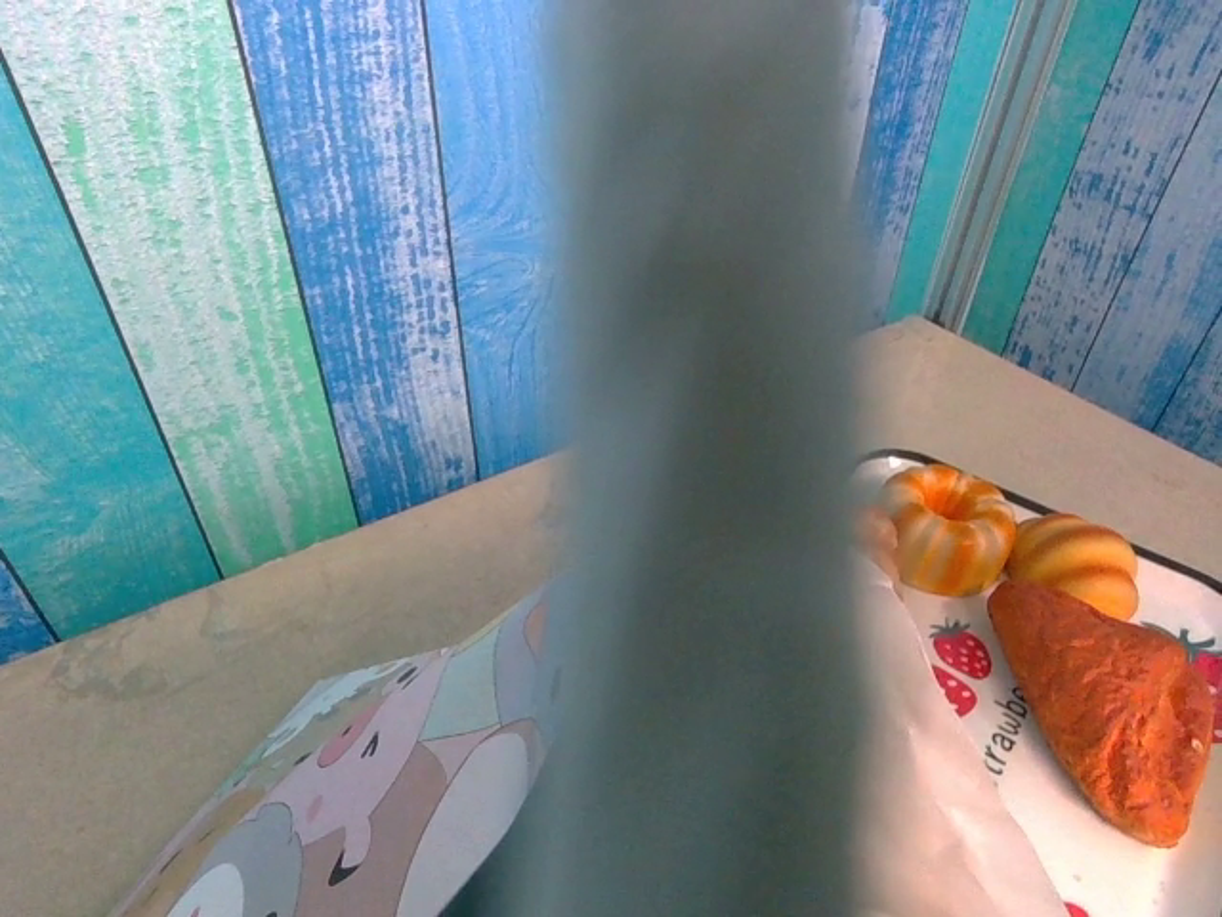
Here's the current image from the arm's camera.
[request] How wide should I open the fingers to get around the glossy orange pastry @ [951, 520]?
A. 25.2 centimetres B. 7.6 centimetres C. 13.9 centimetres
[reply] B
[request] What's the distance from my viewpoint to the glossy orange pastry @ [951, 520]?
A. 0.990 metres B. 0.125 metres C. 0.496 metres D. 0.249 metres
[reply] C
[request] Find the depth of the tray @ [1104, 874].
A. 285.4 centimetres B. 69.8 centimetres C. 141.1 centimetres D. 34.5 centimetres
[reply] D
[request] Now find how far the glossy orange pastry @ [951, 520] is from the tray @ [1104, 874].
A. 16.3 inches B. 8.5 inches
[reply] B
